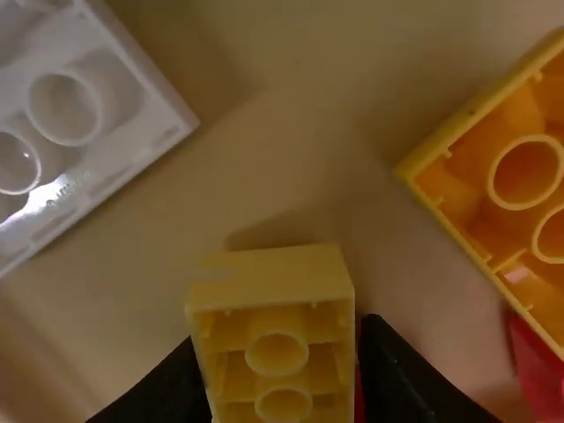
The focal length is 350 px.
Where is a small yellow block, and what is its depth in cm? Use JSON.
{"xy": [276, 282], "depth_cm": 7.1}
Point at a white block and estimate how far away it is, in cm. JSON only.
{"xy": [66, 115], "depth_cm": 6.5}
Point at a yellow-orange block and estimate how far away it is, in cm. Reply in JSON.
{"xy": [521, 185], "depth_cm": 6.6}
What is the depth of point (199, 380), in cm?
7.5
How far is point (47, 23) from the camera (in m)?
0.060
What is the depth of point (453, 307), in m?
0.099
